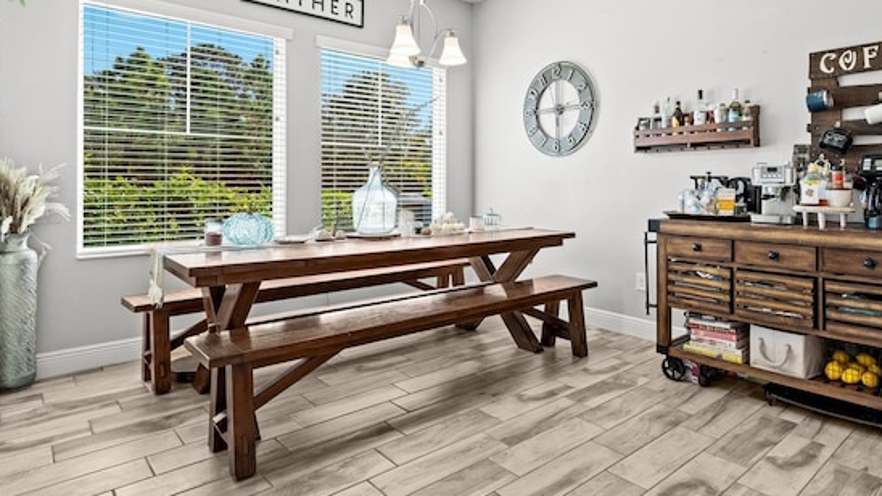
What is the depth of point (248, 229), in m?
2.49
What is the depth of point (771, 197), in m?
2.79
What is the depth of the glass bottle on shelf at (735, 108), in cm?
324.0
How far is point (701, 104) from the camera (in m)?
3.42
